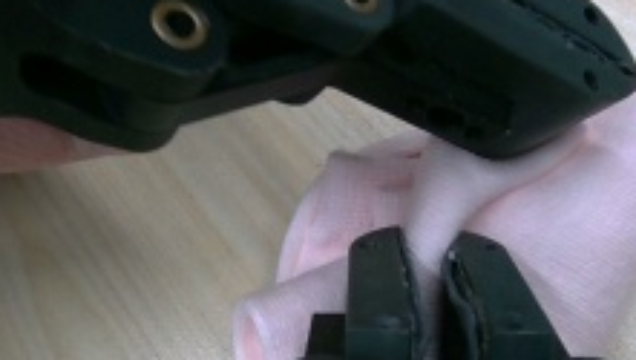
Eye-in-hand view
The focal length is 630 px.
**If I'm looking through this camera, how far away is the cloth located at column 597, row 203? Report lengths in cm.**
8.9cm

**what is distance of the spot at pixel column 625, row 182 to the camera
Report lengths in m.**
0.090m

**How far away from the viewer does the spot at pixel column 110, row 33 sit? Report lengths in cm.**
5.8cm

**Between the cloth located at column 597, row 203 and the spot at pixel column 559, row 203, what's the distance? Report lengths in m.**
0.005m

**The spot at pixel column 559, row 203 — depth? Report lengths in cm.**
9.0cm

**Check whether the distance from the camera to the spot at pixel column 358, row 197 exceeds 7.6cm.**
yes

